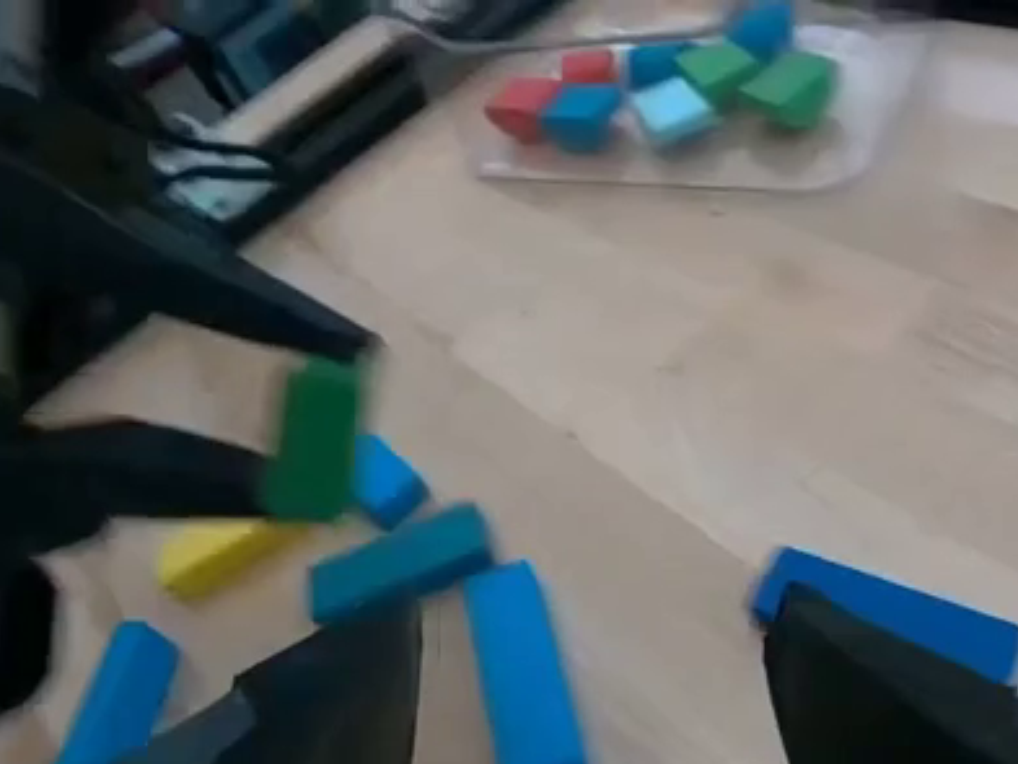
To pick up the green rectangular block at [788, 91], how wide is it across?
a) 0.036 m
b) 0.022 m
a
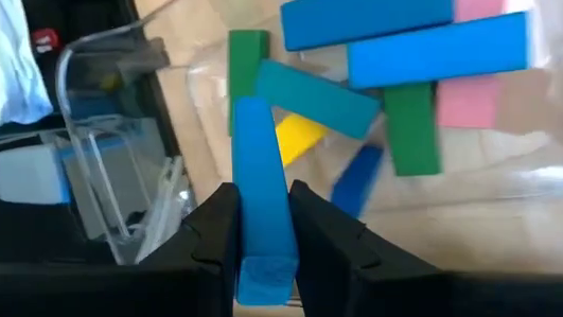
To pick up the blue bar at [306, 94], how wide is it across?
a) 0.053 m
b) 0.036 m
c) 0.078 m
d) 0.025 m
d
